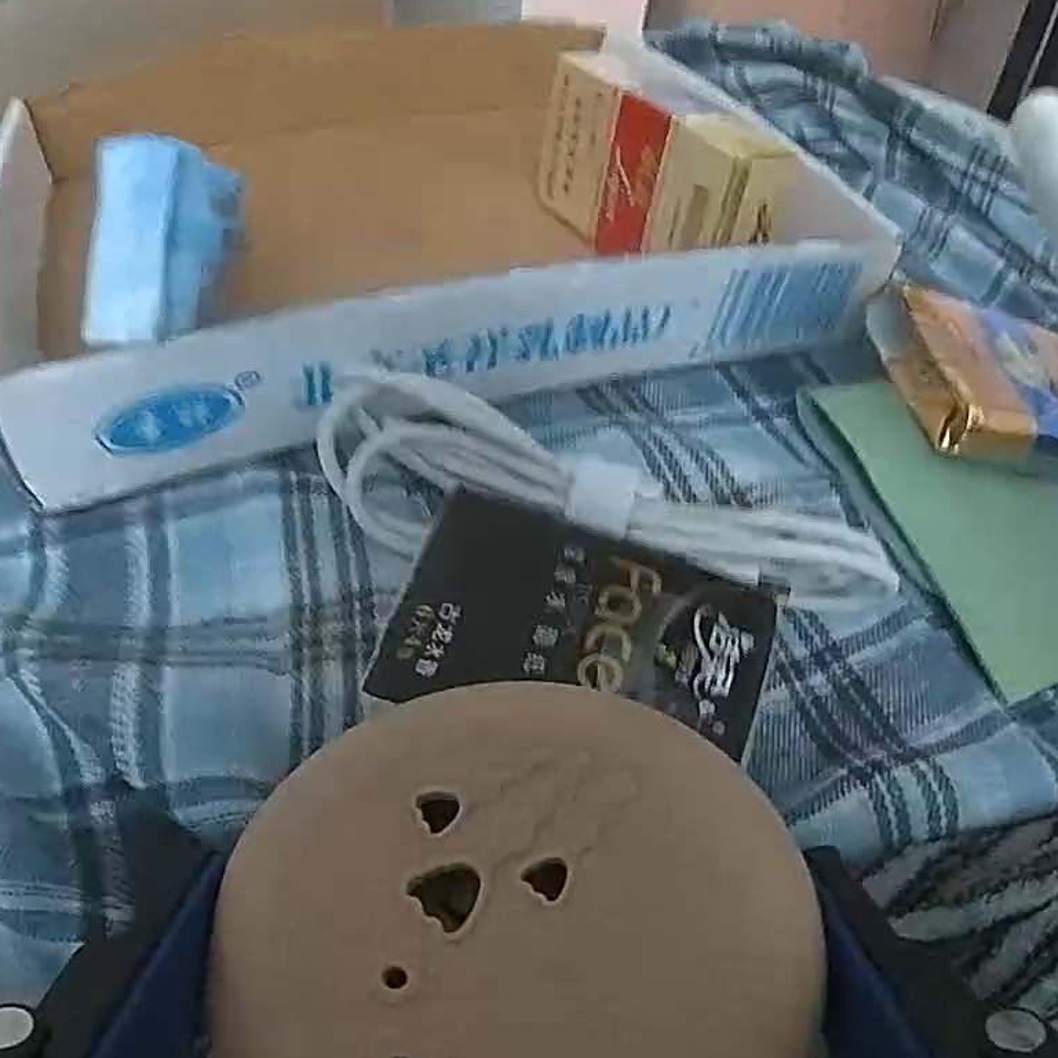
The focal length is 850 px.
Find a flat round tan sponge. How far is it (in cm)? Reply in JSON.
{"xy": [525, 980], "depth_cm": 9.2}
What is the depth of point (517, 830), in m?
0.105
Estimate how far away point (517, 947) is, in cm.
9.5
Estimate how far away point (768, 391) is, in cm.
22.0
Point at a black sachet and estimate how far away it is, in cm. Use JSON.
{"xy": [579, 623], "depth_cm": 14.1}
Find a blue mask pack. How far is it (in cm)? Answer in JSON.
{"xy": [160, 237], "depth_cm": 13.5}
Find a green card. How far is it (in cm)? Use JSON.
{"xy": [993, 540], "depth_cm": 18.7}
